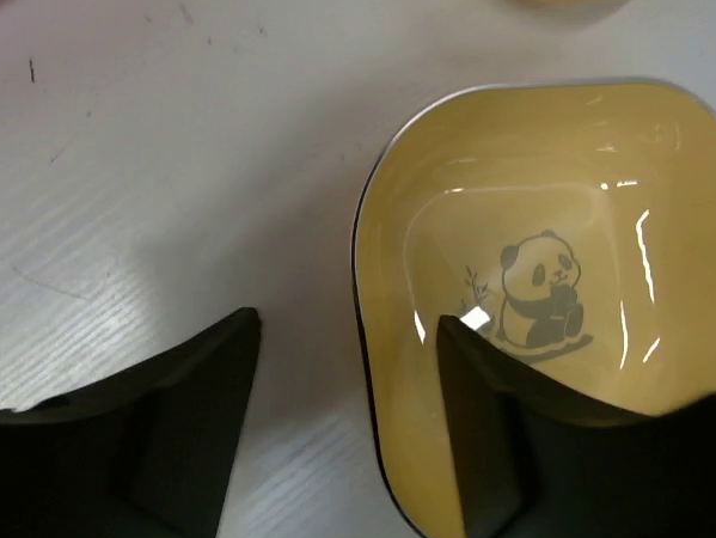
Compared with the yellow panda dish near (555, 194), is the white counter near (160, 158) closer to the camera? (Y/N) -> Y
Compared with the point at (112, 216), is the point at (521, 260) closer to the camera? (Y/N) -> N
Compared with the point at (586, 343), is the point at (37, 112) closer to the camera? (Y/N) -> Y
